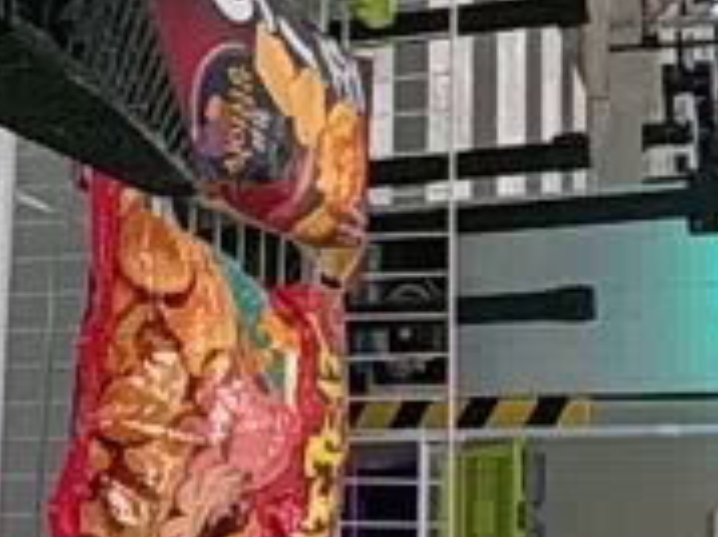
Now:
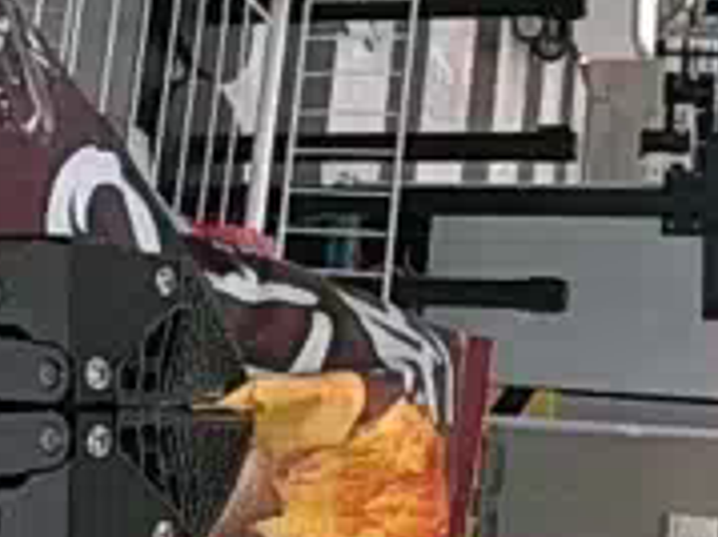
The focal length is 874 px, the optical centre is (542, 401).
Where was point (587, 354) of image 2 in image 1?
[619, 359]
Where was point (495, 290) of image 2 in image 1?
[524, 303]
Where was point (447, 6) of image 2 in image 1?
[462, 24]
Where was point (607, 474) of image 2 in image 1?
[649, 477]
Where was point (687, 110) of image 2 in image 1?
[687, 100]
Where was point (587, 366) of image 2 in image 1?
[619, 370]
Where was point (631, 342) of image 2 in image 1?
[661, 342]
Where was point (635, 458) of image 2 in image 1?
[676, 458]
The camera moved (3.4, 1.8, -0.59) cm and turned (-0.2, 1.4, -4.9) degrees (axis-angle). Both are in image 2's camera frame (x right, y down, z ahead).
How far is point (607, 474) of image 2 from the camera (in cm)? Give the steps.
In image 1: (649, 477)
Lens distortion: small
Corrected for the turn = (649, 477) rotated by (0.2, -1.4, 4.9) degrees = (621, 482)
Disparity in x = 621 - 607 = 14 px
Pixels from centre = 621 - 542 = 79 px
Depth = (focal length × move right - pixels from centre × move ahead) / disparity = (874 × 3.4 - 79 × (-0.59)) / 14 = (2971.6 - (-46.61)) / 14 = 3018.21 / 14 = 215.6 cm
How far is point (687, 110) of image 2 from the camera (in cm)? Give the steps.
In image 1: (687, 100)
Lens distortion: small
Corrected for the turn = (687, 100) rotated by (0.2, -1.4, 4.9) degrees = (691, 110)
Disparity in x = 691 - 687 = 4 px, too small to triangulate
Estimated depth ≈ 949.4 cm
